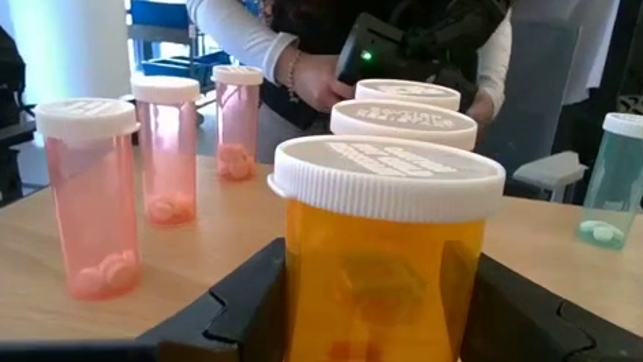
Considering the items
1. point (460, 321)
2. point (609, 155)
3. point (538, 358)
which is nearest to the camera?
point (538, 358)

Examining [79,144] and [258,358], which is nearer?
[258,358]

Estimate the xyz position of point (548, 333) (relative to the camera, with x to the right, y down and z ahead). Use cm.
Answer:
(3.2, 2.2, 6.1)

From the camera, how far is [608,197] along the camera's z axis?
0.219 m

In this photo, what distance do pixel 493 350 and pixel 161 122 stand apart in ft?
0.563

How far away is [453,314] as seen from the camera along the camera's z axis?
83mm

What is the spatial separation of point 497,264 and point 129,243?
0.137 meters

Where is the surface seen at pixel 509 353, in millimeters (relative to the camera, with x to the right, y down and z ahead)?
(31, 28, 71)

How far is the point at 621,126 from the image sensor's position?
20.7 cm

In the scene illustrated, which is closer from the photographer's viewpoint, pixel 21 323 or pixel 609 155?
pixel 21 323

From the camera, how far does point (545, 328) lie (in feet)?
0.205

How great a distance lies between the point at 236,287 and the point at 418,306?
0.033 metres

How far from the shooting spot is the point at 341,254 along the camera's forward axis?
7.9 cm

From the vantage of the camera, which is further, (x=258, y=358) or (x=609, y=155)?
(x=609, y=155)

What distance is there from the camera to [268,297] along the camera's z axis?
75 millimetres

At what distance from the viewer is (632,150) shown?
20.6 cm

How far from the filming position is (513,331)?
2.72 inches

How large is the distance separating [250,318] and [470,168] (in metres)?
0.049

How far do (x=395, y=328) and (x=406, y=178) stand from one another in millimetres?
30

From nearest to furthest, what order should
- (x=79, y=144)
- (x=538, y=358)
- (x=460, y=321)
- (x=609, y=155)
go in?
(x=538, y=358) < (x=460, y=321) < (x=79, y=144) < (x=609, y=155)

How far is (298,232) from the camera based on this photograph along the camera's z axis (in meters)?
0.084

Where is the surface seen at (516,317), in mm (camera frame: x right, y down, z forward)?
(31, 22, 69)

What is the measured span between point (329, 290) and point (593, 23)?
1.806m
